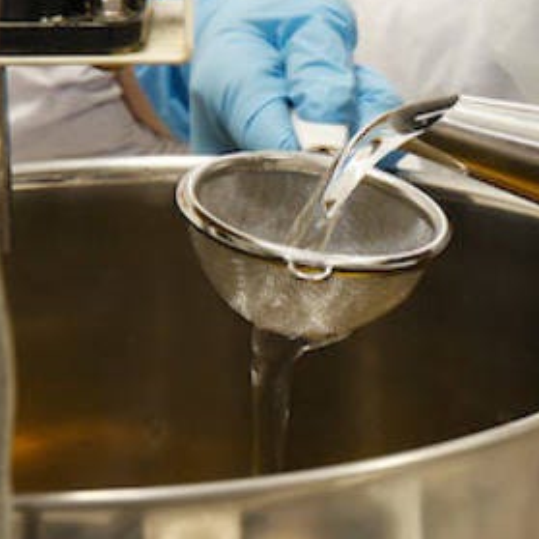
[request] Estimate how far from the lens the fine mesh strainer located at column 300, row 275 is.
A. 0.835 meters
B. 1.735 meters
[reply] A. 0.835 meters
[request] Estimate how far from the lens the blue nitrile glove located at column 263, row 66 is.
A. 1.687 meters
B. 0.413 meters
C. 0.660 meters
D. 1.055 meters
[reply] D. 1.055 meters
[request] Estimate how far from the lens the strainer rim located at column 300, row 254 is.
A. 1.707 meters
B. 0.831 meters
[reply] B. 0.831 meters
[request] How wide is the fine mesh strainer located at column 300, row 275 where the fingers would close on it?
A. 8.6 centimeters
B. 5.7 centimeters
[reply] A. 8.6 centimeters
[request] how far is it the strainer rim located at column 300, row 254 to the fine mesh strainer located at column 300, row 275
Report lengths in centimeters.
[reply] 0.9 centimeters
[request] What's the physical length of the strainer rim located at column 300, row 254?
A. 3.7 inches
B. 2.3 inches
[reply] A. 3.7 inches
